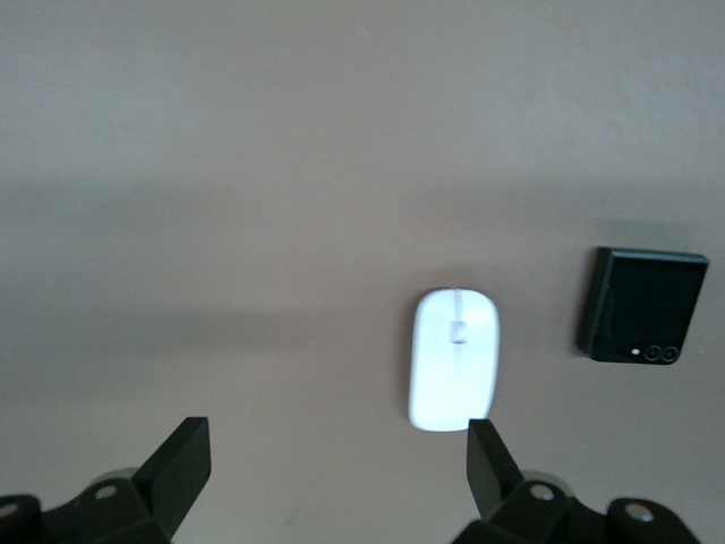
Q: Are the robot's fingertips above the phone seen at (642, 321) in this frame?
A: no
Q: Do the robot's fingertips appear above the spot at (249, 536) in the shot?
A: yes
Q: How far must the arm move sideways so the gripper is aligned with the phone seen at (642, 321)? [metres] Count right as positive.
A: +0.206
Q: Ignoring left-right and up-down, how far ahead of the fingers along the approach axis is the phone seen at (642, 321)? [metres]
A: 0.146
